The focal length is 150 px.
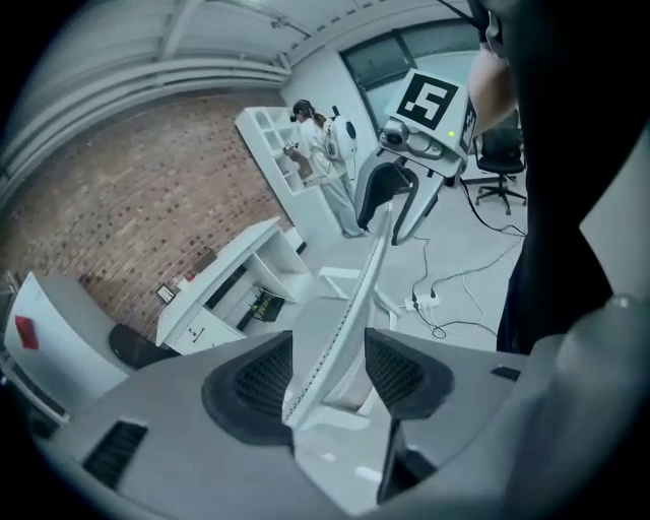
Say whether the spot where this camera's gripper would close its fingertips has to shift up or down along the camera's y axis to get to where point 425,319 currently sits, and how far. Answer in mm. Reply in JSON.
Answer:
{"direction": "down", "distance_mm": 324}

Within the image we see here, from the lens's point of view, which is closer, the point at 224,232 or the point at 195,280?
the point at 195,280

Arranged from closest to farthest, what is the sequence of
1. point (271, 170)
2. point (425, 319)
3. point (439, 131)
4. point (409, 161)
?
point (439, 131)
point (409, 161)
point (425, 319)
point (271, 170)

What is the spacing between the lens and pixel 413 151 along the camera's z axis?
0.431ft

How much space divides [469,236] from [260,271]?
186.8 centimetres

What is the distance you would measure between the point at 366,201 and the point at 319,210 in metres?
1.57

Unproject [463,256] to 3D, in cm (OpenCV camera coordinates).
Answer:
(106.3, -0.5, 96.6)

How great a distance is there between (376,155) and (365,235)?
164.7 cm

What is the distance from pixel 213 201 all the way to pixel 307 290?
4.184 feet

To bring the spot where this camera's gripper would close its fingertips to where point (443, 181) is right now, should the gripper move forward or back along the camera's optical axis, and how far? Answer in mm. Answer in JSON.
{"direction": "forward", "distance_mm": 20}

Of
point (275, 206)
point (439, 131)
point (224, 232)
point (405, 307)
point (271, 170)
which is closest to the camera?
point (439, 131)

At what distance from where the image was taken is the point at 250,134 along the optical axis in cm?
130.8

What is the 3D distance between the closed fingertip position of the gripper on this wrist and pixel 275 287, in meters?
1.36

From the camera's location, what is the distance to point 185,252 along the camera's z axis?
1050mm

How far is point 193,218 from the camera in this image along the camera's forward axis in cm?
109.7

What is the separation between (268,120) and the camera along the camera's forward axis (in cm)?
135.4

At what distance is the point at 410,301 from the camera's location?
36.03 inches

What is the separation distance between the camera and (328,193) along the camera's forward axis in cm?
156.8

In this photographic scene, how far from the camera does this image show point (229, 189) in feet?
4.46

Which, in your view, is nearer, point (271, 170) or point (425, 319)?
point (425, 319)

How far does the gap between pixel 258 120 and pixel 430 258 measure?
7.260 feet

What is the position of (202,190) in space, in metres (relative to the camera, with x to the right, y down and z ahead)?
(-1.175, -0.629, 1.142)

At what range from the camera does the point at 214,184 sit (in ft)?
4.04

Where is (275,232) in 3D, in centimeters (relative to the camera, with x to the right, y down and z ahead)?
(-42.9, -20.8, 122.8)

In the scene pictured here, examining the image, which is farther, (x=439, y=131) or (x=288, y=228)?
(x=288, y=228)

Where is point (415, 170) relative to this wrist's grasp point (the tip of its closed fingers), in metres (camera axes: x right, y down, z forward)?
(0.091, -0.151, 0.035)

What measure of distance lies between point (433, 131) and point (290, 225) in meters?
2.06
